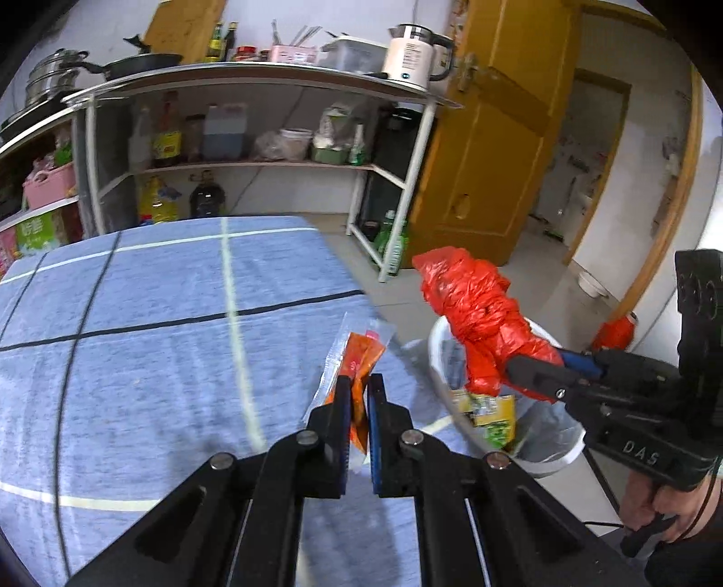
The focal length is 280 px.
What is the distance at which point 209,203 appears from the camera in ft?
2.885

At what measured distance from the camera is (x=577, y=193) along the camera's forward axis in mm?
2476

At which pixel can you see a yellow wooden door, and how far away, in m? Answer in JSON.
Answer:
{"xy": [487, 148], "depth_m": 0.914}

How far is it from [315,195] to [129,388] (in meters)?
1.199

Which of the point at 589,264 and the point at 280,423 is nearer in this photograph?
the point at 280,423

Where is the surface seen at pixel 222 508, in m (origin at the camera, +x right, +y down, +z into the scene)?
(-0.033, 0.049, 0.049)

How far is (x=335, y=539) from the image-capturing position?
11.5cm

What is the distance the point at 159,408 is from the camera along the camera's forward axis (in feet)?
0.479

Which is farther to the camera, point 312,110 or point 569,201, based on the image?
point 569,201

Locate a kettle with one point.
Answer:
[410, 58]

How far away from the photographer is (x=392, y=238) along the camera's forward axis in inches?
38.35

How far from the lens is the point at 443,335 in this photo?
0.299 m

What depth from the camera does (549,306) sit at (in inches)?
50.30

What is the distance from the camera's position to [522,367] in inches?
5.24

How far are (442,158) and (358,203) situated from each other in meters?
0.474

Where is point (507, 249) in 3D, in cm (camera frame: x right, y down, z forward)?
(86.3, -35.1, 140.6)

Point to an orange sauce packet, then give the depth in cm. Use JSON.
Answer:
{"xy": [360, 360], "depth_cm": 12.0}

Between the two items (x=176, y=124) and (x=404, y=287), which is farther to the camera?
(x=404, y=287)

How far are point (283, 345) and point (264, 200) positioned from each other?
108.8cm

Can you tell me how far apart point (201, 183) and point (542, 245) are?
2.789 metres
